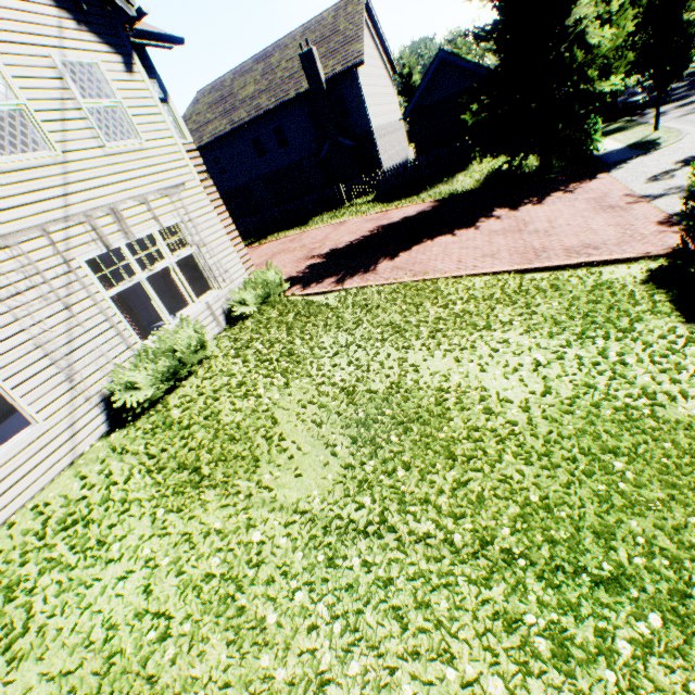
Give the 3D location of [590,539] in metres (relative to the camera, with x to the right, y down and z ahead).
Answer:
(2.32, 1.84, 3.33)

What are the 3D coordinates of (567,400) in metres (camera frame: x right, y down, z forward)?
(3.06, 0.73, 4.83)

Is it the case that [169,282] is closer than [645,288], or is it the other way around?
[645,288]

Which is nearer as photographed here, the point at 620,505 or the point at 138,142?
the point at 620,505

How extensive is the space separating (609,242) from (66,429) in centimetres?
1244

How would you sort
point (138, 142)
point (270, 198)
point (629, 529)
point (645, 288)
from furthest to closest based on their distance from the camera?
point (270, 198), point (138, 142), point (645, 288), point (629, 529)

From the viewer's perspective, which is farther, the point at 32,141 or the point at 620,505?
the point at 32,141

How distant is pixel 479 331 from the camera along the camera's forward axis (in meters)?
6.71

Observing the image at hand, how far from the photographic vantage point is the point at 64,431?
5887mm

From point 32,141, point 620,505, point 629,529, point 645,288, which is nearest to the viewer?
point 629,529

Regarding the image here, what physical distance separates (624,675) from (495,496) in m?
1.55

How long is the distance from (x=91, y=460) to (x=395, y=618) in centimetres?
542

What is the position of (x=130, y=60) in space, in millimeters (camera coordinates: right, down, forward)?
(-4858, -6441, 7793)

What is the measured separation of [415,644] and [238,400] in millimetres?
4301

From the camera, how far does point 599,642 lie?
268 centimetres

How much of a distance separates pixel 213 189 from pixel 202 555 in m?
9.77

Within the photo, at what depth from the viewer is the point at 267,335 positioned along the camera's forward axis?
7867mm

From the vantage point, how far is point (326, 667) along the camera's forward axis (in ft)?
9.75

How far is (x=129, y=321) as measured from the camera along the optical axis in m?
7.45

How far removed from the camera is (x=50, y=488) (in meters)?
5.58

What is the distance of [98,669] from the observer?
3324 mm

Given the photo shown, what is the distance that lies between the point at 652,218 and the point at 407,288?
6.90 metres

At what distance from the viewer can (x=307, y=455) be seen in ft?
16.3
